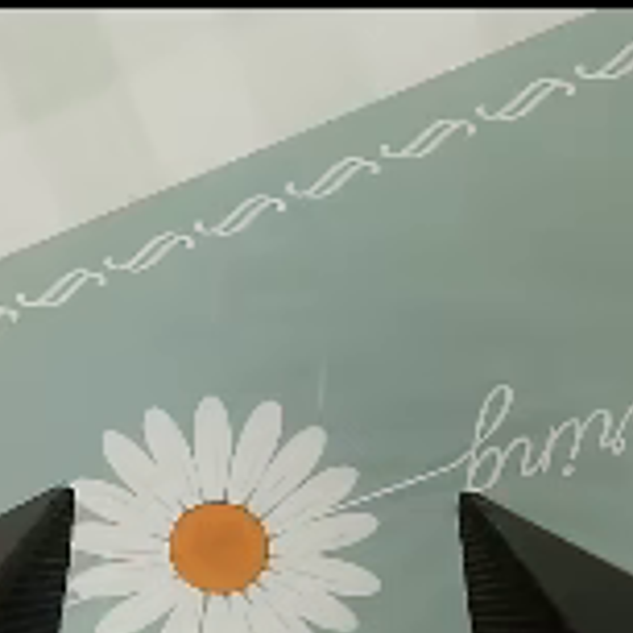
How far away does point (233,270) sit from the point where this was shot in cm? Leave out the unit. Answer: 35.5
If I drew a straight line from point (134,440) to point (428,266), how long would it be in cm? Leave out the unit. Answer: 12.5
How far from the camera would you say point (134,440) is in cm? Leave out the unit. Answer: 36.5
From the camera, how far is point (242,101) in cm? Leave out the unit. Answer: 34.6
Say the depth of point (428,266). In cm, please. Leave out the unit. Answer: 35.6
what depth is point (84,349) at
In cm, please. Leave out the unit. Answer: 36.0
